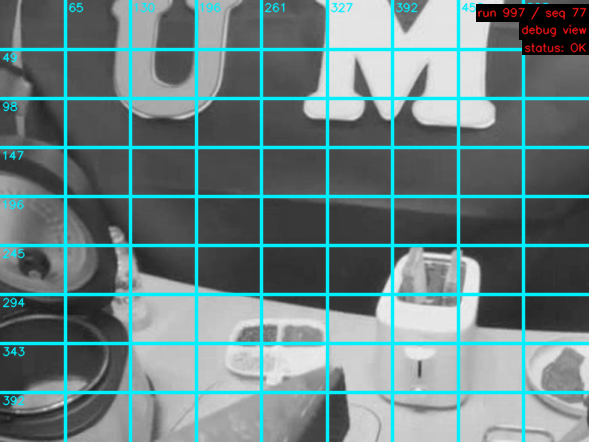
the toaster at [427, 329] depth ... 561 mm
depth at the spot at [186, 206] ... 1033 mm
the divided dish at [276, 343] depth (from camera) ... 788 mm
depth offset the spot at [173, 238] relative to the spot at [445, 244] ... 188 mm
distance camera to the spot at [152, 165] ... 1031 mm
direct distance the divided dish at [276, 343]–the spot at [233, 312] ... 149 mm
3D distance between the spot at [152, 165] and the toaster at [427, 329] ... 721 mm
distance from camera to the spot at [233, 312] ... 908 mm
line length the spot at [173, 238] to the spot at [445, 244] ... 586 mm
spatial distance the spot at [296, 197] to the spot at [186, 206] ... 251 mm
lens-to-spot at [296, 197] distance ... 952 mm
